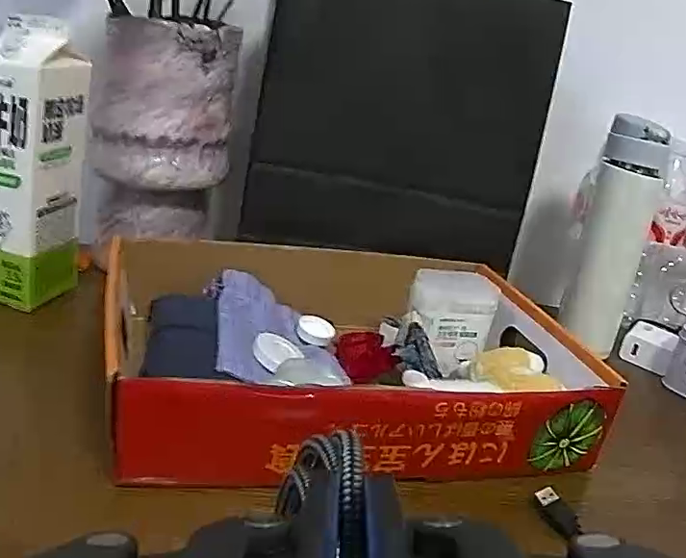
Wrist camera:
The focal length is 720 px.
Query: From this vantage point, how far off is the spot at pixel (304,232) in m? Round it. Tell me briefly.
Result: 0.64 m from the camera.
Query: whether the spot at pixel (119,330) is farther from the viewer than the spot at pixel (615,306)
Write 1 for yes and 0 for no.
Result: 0
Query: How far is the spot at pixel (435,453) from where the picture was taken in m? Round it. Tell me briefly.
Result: About 0.41 m.
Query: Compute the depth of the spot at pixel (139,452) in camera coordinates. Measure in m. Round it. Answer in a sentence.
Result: It's roughly 0.37 m from the lens.
